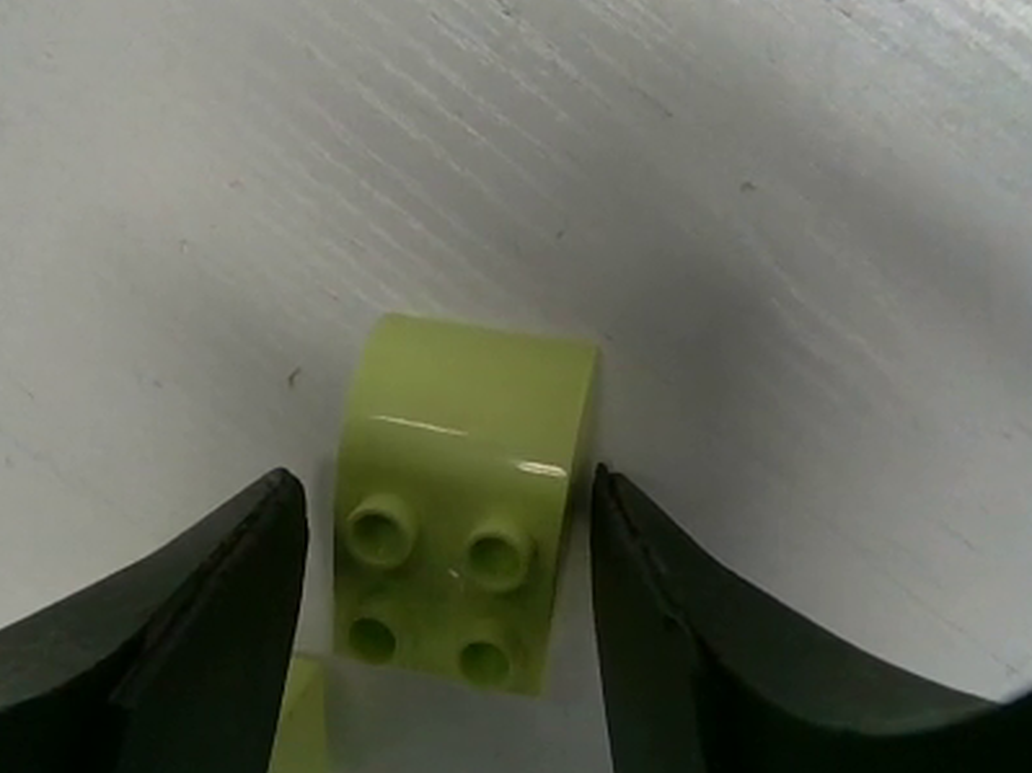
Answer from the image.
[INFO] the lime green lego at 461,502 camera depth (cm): 13.3
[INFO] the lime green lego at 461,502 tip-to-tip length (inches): 1.9
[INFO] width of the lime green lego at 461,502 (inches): 1.3
